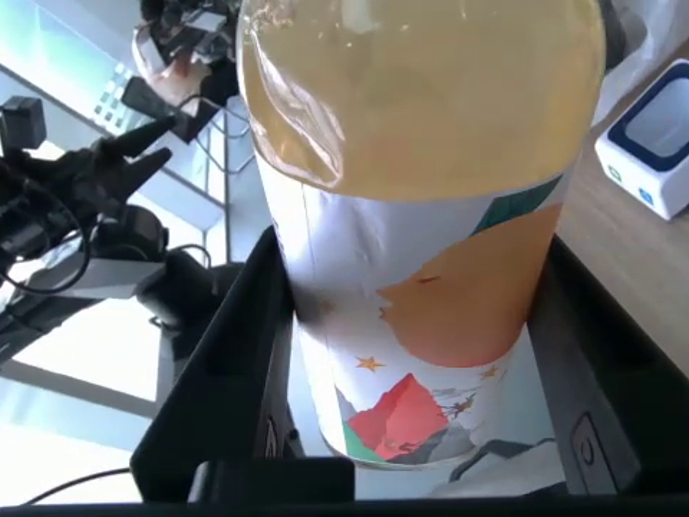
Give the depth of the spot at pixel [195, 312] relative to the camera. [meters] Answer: 0.593 meters
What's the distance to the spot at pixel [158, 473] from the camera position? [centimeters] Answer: 7.4 centimeters
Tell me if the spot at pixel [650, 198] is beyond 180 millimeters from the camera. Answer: yes
